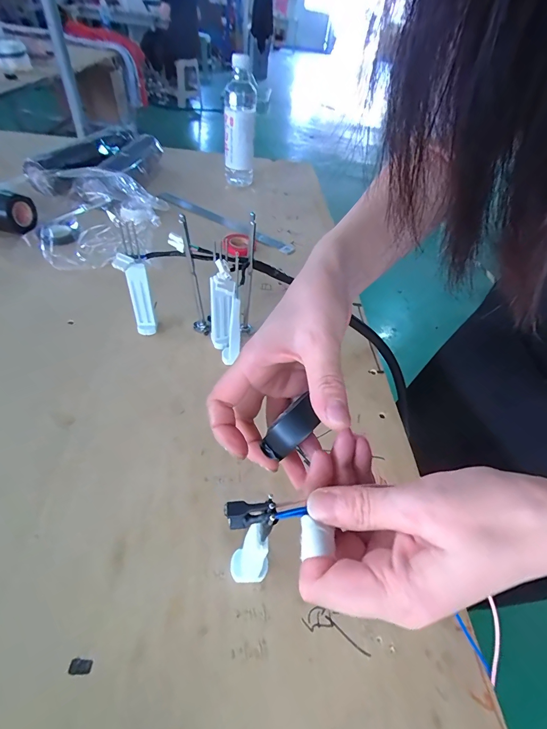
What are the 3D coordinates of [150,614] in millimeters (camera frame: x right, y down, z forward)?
(-90, 184, 250)

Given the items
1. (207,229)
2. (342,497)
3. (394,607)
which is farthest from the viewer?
(207,229)

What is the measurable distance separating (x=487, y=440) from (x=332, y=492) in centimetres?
41.9

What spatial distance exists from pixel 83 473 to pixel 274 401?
19.8 cm

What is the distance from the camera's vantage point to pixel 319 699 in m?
0.228

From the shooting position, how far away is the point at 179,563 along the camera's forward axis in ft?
0.897

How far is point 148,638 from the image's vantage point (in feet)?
0.789

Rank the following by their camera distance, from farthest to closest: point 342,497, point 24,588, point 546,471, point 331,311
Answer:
1. point 546,471
2. point 24,588
3. point 331,311
4. point 342,497

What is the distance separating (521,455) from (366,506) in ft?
1.378

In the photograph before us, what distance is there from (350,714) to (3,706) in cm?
21.7

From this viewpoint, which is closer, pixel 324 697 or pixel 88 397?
pixel 324 697

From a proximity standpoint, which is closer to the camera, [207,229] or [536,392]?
[536,392]

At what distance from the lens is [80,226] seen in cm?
51.7

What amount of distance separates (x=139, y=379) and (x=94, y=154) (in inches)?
25.23

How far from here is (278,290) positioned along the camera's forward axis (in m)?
0.536

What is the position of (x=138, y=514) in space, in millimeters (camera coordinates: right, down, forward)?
(-117, 130, 295)

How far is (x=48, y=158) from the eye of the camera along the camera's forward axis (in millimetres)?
658

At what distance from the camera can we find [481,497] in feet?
0.481

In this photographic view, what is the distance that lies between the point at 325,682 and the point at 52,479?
0.889ft

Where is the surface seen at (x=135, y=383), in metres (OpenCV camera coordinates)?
(-0.156, 0.022, 0.386)

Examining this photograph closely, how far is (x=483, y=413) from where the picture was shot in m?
0.500

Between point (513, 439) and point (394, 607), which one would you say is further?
point (513, 439)

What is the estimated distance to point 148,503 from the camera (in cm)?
30.2
